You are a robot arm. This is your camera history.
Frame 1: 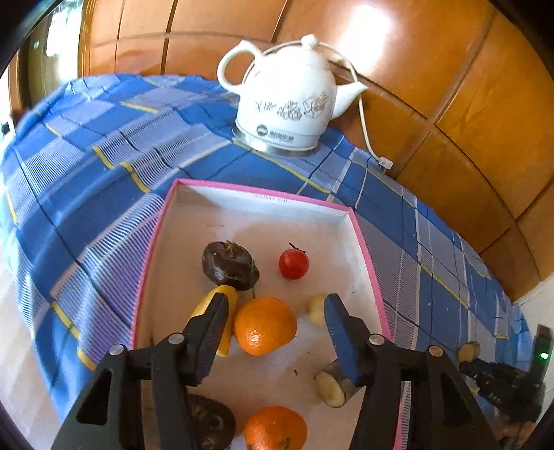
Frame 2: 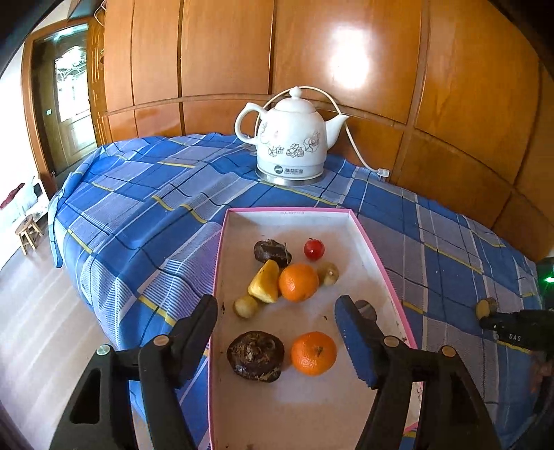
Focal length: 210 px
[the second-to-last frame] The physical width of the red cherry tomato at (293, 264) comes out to 2.6 centimeters.
